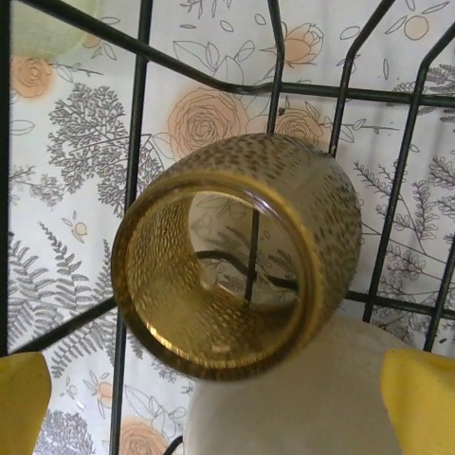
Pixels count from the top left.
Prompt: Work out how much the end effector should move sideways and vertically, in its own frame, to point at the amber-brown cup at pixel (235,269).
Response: right: 1.2 centimeters / down: 2.8 centimeters

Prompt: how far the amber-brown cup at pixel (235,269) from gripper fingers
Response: ~9.7 centimeters

